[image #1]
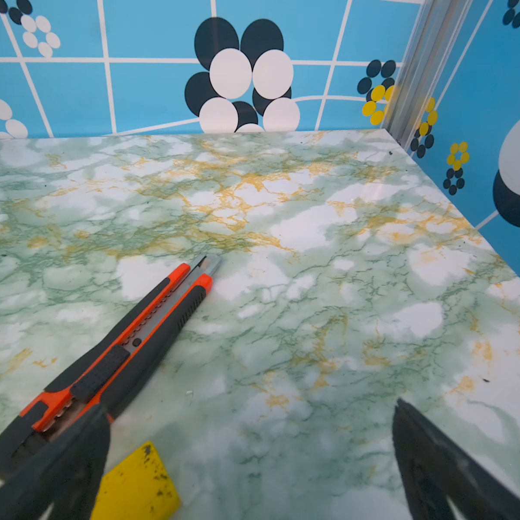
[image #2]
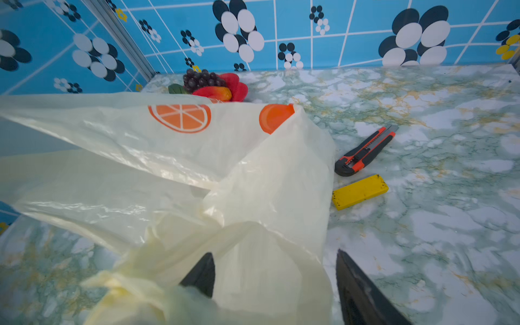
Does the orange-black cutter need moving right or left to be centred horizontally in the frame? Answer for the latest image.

Left

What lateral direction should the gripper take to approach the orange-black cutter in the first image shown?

Left

